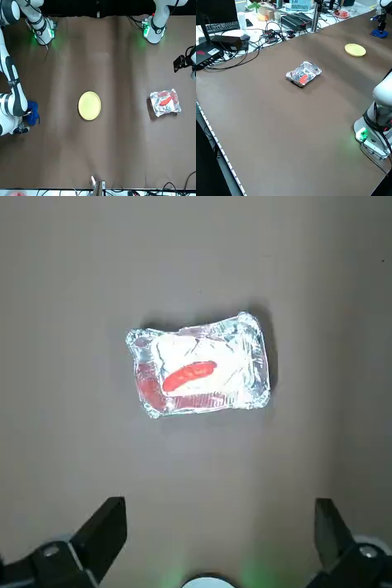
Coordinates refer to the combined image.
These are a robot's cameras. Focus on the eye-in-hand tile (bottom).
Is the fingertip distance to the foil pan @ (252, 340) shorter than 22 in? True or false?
True.
